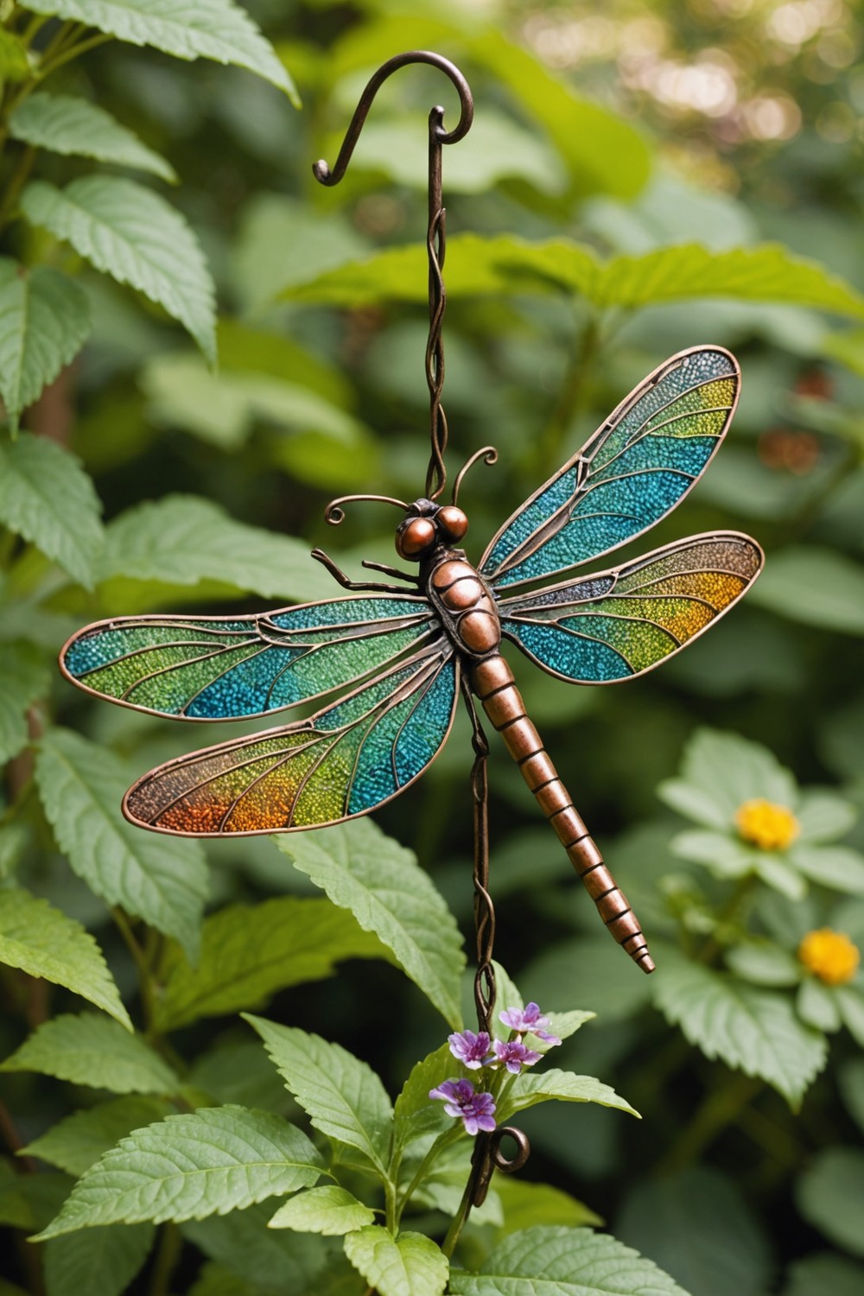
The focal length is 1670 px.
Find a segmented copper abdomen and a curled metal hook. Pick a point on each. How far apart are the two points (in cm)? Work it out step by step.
Segmented copper abdomen: pixel (555, 801), depth ≈ 51.5 cm
Curled metal hook: pixel (373, 91), depth ≈ 49.9 cm
Difference across the image ≈ 22.1 cm
Depth difference = 51.5 - 49.9 = 1.6 cm
Distance = √(difference across the image² + depth difference²) = √(22.1² + 1.6²) = 22.2 cm
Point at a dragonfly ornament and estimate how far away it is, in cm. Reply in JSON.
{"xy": [441, 622], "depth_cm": 51.7}
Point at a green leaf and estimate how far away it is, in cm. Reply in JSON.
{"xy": [192, 1169], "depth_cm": 48.2}
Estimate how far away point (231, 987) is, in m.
0.596
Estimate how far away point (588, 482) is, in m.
0.558
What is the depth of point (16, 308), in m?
0.577
